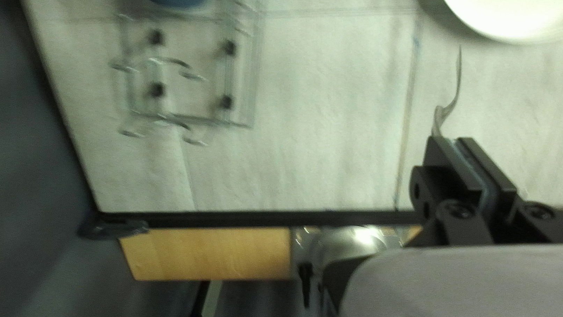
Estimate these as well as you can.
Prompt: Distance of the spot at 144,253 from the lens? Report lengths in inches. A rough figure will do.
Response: 26

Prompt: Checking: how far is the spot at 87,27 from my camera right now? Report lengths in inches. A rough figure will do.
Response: 20

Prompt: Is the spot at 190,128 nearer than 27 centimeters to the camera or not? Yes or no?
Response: No

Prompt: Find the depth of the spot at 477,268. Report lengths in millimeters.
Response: 74

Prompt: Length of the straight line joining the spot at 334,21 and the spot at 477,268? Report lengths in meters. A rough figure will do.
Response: 0.42

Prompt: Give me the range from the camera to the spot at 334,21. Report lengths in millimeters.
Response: 455

